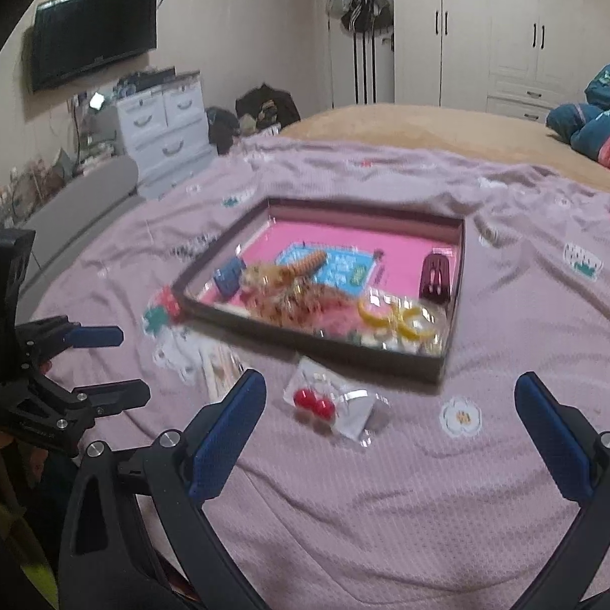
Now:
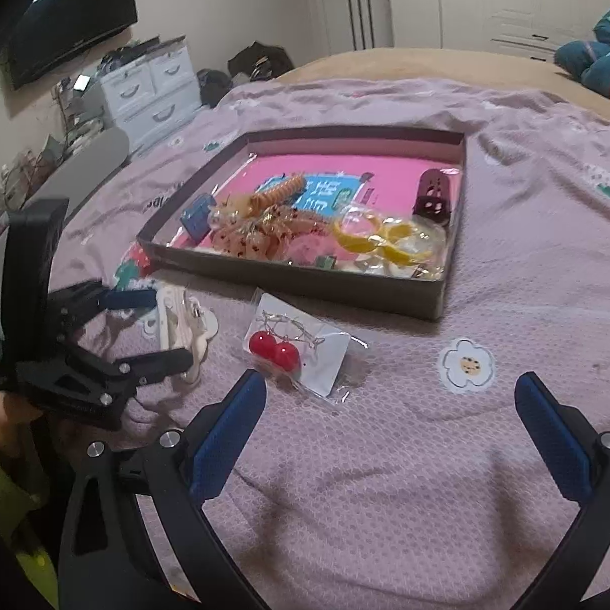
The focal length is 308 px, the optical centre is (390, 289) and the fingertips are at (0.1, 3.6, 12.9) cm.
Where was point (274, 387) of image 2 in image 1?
[311, 430]
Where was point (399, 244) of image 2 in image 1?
[409, 323]
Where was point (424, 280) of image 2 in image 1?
[430, 355]
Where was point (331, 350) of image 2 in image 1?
[360, 405]
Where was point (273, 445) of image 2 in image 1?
[313, 475]
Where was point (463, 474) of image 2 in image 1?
[460, 494]
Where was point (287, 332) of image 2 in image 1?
[325, 390]
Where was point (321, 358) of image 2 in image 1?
[352, 411]
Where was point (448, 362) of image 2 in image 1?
[447, 415]
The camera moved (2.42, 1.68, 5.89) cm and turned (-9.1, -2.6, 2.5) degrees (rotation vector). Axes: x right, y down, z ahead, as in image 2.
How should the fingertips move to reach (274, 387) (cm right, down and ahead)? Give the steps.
In image 1: (311, 430)
Lens distortion: noticeable, but triangulation still works here
Corrected for the turn = (311, 430) rotated by (9.1, 2.6, -2.5) degrees = (335, 376)
Disparity in x = 335 - 274 = 61 px
Pixels from centre = 335 - 390 = -55 px
Depth = (focal length * move right - pixels from centre * move ahead) / disparity = (308 * 2.42 - (-55) * 5.89) / 61 = (745.36 - (-323.95)) / 61 = 1069.31 / 61 = 17.5 cm
Right of the camera: about -7.2 cm
Down from the camera: about 6.1 cm
Offset = (right, down, depth) - fingertips = (-7.2, 6.1, 17.5) - (0.1, 3.6, 12.9) = (-7.3, 2.5, 4.6) cm
Would the fingertips close on that exact spot? no
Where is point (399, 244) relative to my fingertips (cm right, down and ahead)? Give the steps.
In image 1: (409, 323)
Lens distortion: small
Corrected for the turn = (409, 323) rotated by (9.1, 2.6, -2.5) degrees = (423, 273)
Disparity in y = 273 - 244 = 29 px
Pixels from centre = 273 - 289 = -16 px
Depth = (focal length * move down - pixels from centre * move ahead) / disparity = (308 * 1.68 - (-16) * 5.89) / 29 = (517.44 - (-94.24)) / 29 = 611.68 / 29 = 21.1 cm
Right of the camera = (x - centre x) * depth / focal length = (399 - 390) * 21.1 / 308 = 0.6 cm
Down from the camera = (y - centre y) * depth / focal length = (244 - 289) * 21.1 / 308 = -3.1 cm
Offset = (right, down, depth) - fingertips = (0.6, -3.1, 21.1) - (0.1, 3.6, 12.9) = (0.5, -6.7, 8.2) cm
Would the fingertips close on that exact spot? no
